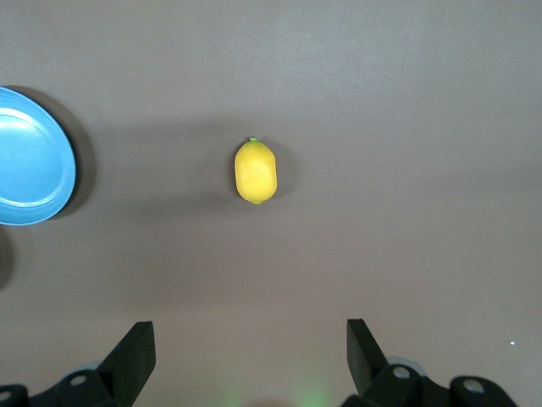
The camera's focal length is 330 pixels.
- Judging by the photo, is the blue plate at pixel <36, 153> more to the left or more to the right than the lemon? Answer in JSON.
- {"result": "left"}
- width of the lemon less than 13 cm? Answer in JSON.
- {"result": true}
